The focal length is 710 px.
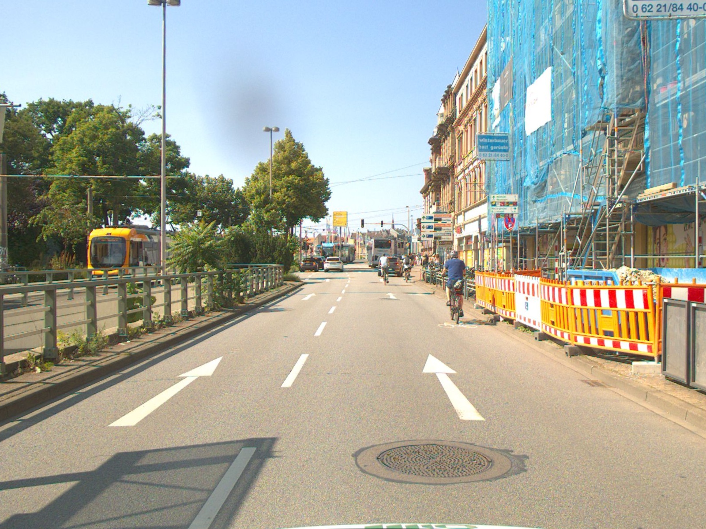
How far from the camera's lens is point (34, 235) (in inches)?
2248

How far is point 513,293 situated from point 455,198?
48194 mm

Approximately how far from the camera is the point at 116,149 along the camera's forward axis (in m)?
65.7

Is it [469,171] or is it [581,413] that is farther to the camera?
[469,171]

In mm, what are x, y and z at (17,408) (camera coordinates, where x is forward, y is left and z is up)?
(7778, 3580, -1466)

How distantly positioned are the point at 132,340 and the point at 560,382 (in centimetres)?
821

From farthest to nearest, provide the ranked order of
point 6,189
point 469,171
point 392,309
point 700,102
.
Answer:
point 469,171
point 6,189
point 392,309
point 700,102

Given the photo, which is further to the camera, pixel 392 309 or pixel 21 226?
pixel 21 226

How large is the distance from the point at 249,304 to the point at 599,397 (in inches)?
676

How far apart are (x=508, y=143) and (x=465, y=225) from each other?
28.1 metres

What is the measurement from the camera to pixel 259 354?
11935 millimetres

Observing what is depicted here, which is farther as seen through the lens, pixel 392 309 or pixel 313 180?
pixel 313 180

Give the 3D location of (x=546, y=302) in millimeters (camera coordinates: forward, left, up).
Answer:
(13204, -3611, -675)

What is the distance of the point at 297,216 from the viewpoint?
73.3 metres

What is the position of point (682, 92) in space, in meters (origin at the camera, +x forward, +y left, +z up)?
(13.87, -6.54, 3.26)

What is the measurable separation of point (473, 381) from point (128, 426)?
14.6 feet

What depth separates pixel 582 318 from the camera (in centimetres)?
1286

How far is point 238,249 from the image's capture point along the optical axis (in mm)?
45096

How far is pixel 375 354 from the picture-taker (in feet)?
38.5

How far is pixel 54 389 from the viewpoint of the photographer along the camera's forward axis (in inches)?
343

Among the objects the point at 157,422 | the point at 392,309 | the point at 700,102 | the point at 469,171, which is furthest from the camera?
the point at 469,171

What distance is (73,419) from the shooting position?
729 cm

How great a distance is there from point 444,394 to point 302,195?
2544 inches
